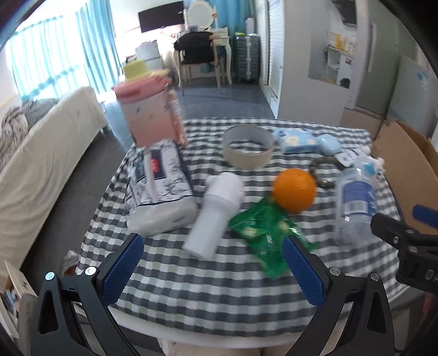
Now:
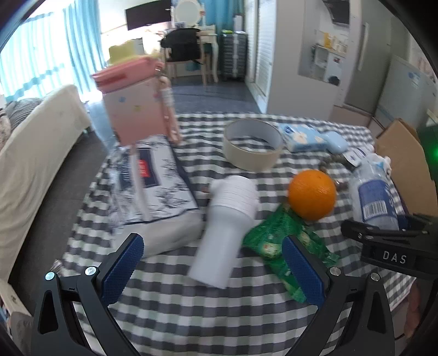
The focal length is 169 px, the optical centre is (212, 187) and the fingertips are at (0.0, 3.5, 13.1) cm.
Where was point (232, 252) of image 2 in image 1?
[218, 233]
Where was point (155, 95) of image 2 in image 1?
[165, 106]
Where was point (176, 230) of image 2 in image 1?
[176, 211]
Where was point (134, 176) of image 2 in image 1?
[147, 171]
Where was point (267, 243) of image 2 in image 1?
[249, 227]
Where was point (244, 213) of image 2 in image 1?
[231, 202]
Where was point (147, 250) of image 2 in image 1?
[154, 228]
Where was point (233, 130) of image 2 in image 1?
[231, 134]
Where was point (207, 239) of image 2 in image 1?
[199, 221]
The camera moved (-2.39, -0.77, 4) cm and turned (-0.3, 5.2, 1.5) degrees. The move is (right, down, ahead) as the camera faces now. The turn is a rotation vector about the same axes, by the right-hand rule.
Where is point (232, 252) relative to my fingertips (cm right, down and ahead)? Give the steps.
Match in image 1: (218, 233)
Lens distortion: small
Corrected for the turn = (218, 233) rotated by (0.3, -5.2, -1.5) degrees = (204, 232)
Disparity in x = 204 - 232 = -28 px
Pixels from centre = 204 - 212 = -8 px
Depth = (focal length * move right - pixels from centre * move ahead) / disparity = (169 * (-2.39) - (-8) * 4) / (-28) = (-403.91 - (-32)) / (-28) = -371.91 / (-28) = 13.3 cm
Right of the camera ~ 1.6 cm
Down from the camera ~ 5.4 cm
From the fingertips = (right, down, depth) - fingertips = (1.6, 5.4, 13.3) - (0.0, 3.5, 13.1) = (1.6, 1.9, 0.2) cm
Between the fingers? no
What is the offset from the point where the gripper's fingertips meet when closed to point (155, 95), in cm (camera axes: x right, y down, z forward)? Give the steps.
Match in image 1: (165, 106)
Lens distortion: too large to triangulate
Estimated depth ~ 17.3 cm
Right of the camera ~ -6.8 cm
Down from the camera ~ -11.0 cm
From the fingertips = (right, down, depth) - fingertips = (-6.8, -11.0, 17.3) - (0.0, 3.5, 13.1) = (-6.8, -14.5, 4.2) cm
Between the fingers? no
